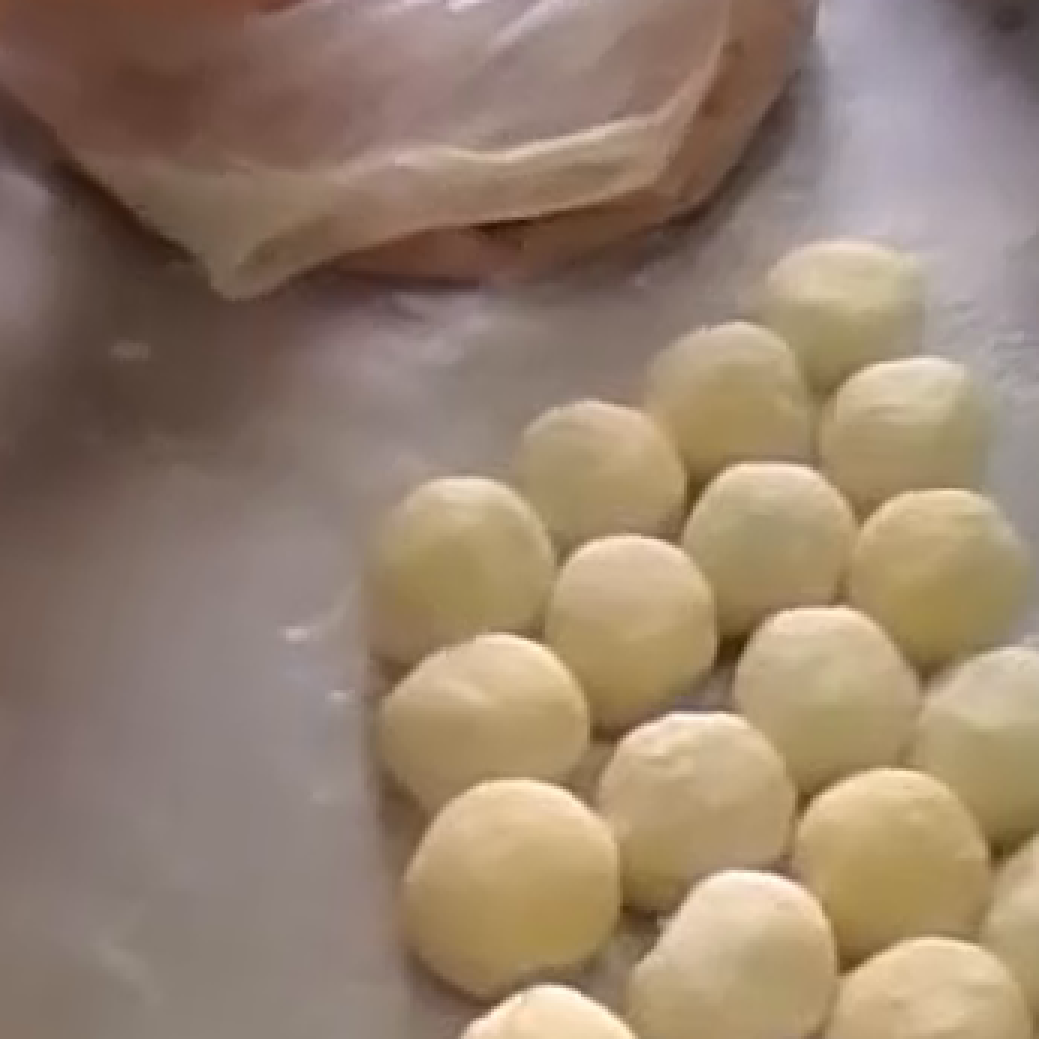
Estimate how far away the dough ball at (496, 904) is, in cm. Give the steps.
Opposite edges: (397, 893), (623, 893)
Physical size ~ 4.9 cm
Size in pixels = 623 - 397 = 226 px
Focal length ~ 2300 px
Depth = focal length * physical size / size in pixels = 2300 * 4.9 / 226 = 49.9 cm
